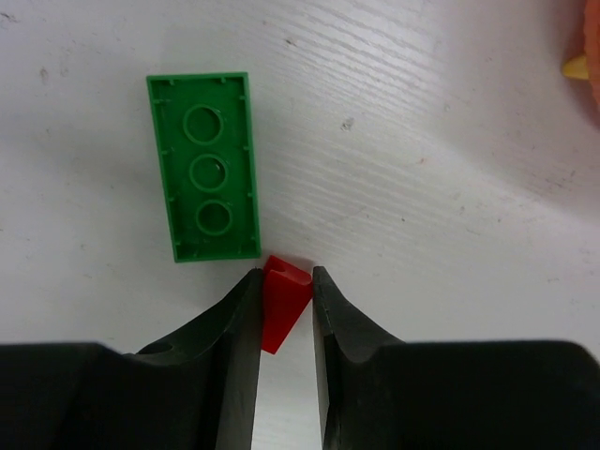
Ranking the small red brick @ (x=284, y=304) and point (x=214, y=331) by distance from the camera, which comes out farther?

small red brick @ (x=284, y=304)

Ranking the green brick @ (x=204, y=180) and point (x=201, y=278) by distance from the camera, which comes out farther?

point (x=201, y=278)

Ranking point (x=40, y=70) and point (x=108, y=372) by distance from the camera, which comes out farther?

point (x=40, y=70)

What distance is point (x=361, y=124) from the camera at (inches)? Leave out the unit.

5.4

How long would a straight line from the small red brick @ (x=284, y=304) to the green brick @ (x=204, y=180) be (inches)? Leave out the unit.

2.1

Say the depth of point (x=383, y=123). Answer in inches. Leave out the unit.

5.4

